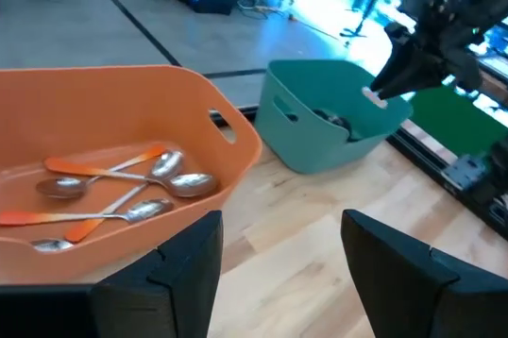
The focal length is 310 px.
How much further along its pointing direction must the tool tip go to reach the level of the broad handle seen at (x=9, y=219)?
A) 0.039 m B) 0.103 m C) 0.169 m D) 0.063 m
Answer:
C
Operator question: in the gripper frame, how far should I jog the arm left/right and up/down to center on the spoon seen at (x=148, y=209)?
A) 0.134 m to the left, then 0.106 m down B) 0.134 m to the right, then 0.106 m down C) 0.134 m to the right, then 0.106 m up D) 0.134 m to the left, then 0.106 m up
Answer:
A
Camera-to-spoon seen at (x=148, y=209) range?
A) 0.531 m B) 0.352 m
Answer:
B
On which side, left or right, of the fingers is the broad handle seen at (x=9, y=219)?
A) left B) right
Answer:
A
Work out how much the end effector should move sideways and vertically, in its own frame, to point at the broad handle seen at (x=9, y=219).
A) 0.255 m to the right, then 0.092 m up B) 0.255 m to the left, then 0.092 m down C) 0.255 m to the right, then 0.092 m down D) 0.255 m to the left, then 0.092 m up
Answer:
B
